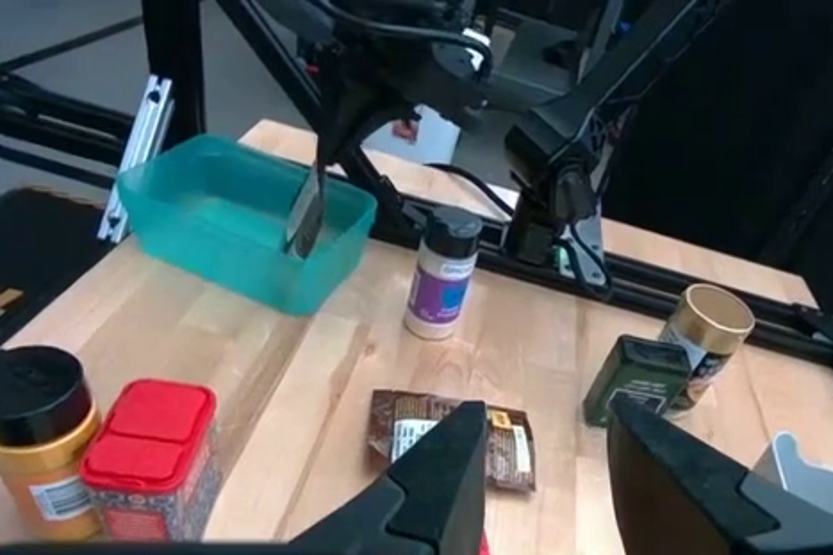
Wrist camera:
10 cm forward along the gripper axis — would that still leave it short of the brown printed packet?
Answer:
yes
Is the brown printed packet positioned to the left or right of the gripper in this frame? Use a full sentence.
Answer:
To line up with the brown printed packet, the gripper must shift left.
